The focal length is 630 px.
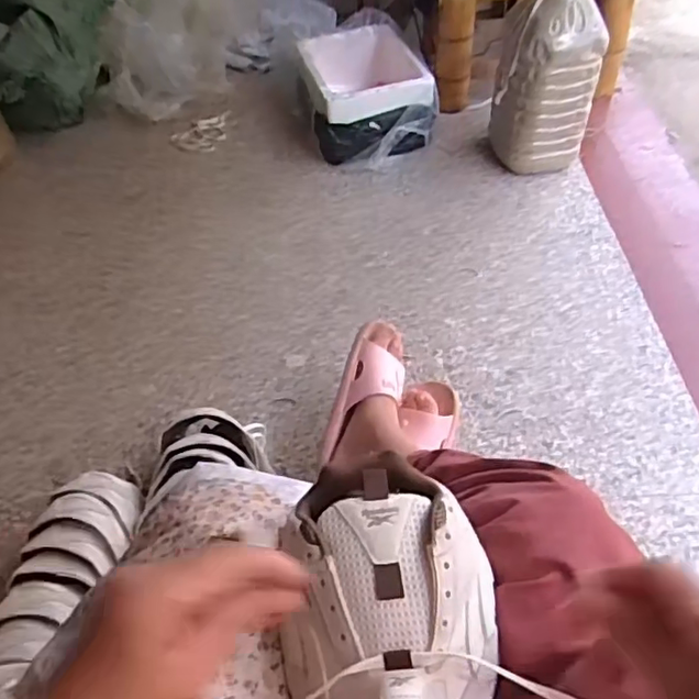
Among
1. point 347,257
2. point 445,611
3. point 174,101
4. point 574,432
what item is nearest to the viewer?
point 445,611

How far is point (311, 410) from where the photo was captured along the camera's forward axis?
1.006m

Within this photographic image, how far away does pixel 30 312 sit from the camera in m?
1.165

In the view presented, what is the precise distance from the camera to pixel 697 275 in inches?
46.58

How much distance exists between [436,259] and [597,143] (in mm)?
564

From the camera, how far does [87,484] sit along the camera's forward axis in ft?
2.688

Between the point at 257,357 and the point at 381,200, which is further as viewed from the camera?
the point at 381,200

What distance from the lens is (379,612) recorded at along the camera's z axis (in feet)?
1.185

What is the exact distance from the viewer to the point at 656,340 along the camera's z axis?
1061mm

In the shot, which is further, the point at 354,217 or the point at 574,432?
the point at 354,217

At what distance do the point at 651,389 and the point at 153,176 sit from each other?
114.4 centimetres

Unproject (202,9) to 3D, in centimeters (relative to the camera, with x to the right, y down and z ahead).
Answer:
(-40.8, -94.6, 176.3)

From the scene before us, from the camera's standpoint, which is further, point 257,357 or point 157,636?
point 257,357

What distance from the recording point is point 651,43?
5.997ft

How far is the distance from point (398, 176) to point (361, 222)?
0.173 m

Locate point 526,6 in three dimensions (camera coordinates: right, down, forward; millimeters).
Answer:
(332, -642, 1186)

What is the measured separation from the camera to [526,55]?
1.218m

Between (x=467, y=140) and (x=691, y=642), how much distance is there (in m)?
1.340

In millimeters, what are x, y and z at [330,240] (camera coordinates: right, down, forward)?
(-39, -222, 1289)

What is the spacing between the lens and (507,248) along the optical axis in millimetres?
1238

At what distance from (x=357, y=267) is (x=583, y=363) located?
44.7 cm

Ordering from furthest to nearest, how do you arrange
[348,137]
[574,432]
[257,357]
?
[348,137], [257,357], [574,432]

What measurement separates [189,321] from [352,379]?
42.5 cm
